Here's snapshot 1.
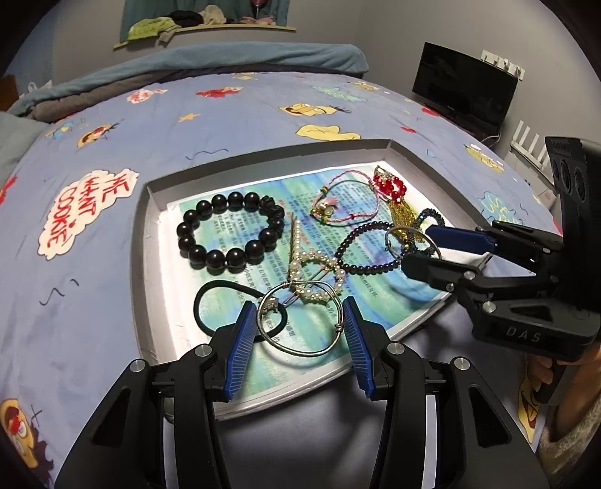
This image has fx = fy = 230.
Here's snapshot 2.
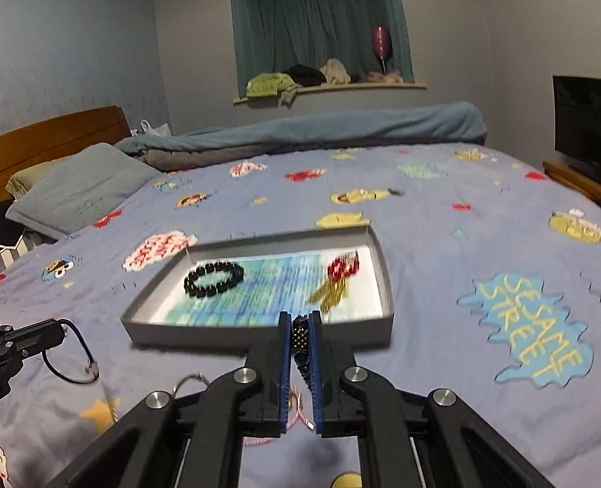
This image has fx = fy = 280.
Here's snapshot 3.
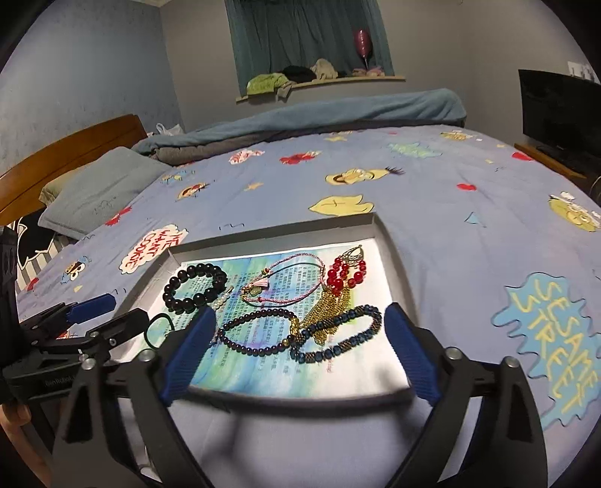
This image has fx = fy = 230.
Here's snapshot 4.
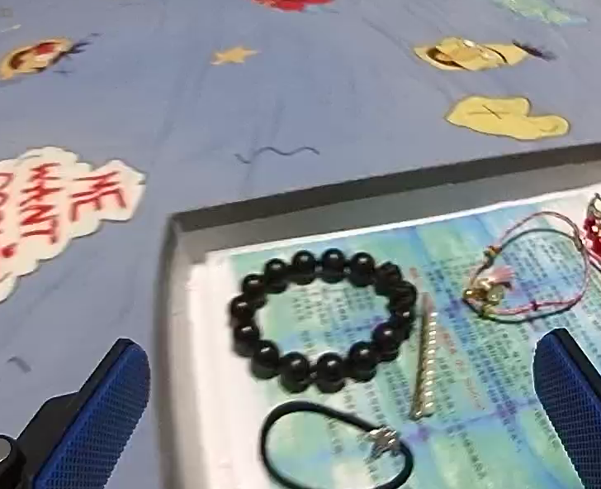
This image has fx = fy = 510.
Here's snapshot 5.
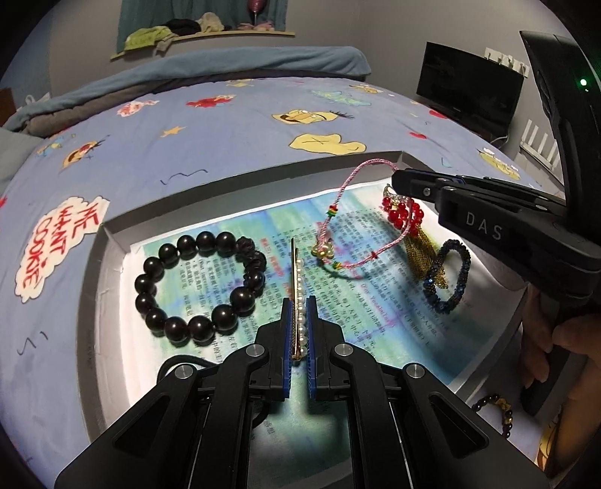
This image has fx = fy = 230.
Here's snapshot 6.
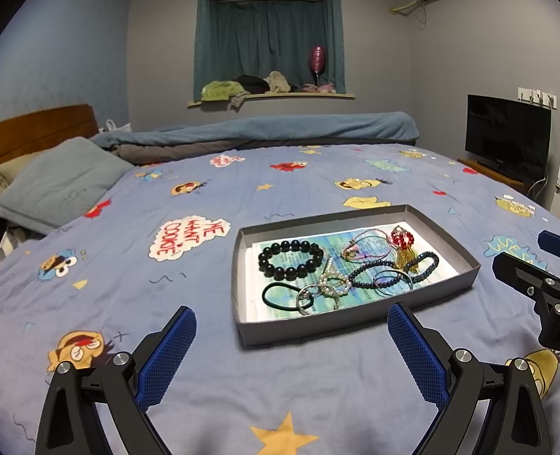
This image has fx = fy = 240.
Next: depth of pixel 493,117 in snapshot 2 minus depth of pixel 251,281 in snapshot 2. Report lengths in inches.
59.3 inches.
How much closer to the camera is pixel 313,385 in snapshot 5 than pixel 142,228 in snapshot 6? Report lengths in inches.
15.6 inches.
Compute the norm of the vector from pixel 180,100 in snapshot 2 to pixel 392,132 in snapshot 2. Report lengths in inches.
80.2 inches.
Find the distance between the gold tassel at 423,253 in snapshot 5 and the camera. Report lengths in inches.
6.6 inches.
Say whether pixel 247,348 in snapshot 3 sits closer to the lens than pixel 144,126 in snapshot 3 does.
Yes.
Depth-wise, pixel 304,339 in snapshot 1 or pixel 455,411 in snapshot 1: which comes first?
Pixel 455,411 in snapshot 1.
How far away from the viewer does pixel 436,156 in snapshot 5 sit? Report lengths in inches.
12.3 inches.
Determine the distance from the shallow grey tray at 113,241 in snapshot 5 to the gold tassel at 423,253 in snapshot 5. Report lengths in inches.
9.7 inches.
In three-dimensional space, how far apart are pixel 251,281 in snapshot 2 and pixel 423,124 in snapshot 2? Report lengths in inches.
41.7 inches.
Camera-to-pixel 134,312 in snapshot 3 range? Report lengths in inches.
5.2 inches.
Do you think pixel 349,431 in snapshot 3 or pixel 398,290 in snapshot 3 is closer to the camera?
Pixel 349,431 in snapshot 3.
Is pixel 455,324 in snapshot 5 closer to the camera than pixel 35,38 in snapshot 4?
Yes.
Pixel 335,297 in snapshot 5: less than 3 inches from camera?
No.
